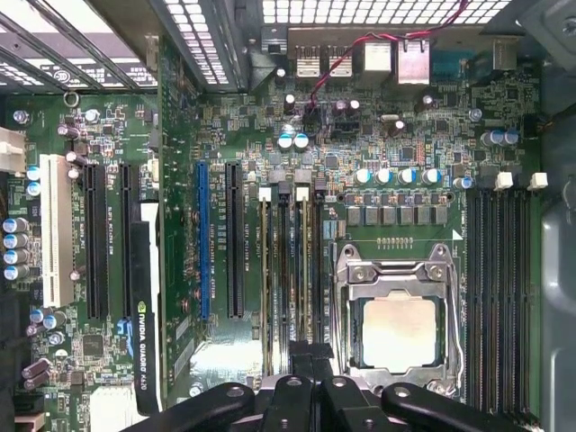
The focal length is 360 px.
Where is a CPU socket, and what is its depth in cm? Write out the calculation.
Pixel: (397, 315)
Edge pixels: (332, 319), (458, 319)
Apparent size = 458 - 332 = 126 px
Real size ~ 7.6 cm
Depth = focal length * real size / apparent size = 360 * 7.6 / 126 = 21.7 cm
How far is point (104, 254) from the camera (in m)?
0.210
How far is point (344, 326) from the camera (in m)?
0.211
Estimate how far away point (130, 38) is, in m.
0.143
